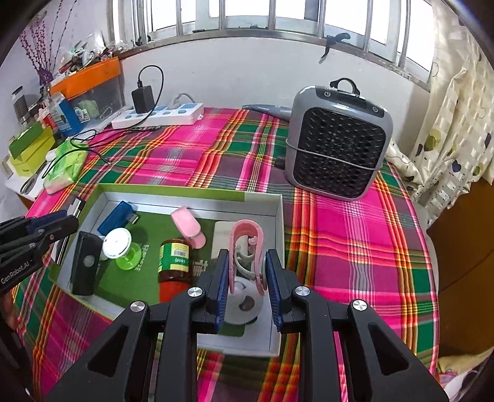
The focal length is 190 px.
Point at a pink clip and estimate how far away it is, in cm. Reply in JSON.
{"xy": [187, 225], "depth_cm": 17.4}
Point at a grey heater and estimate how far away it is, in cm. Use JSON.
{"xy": [338, 138], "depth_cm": 16.9}
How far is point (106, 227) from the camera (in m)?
0.178
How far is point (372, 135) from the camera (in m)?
0.150
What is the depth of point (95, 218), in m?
0.197
